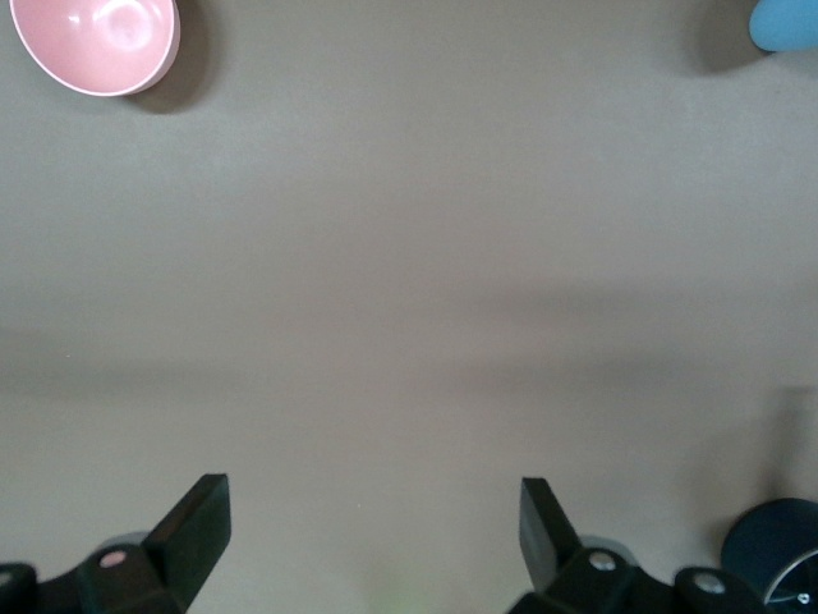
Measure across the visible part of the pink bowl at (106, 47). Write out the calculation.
Actual size ≈ 13.0 cm
Opposite edges: (27, 47), (178, 47)
Size in pixels = 178 − 27 = 151 px
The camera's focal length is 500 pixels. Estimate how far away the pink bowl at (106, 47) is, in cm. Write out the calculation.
Depth = focal length × actual size / size in pixels = 500 × 13.0 / 151 = 43.0 cm
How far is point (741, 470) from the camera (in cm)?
60.5
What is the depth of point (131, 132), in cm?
49.3
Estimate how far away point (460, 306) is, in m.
0.55
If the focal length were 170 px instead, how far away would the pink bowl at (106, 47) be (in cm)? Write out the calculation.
Depth = focal length × actual size / size in pixels = 170 × 13.0 / 151 = 14.6 cm
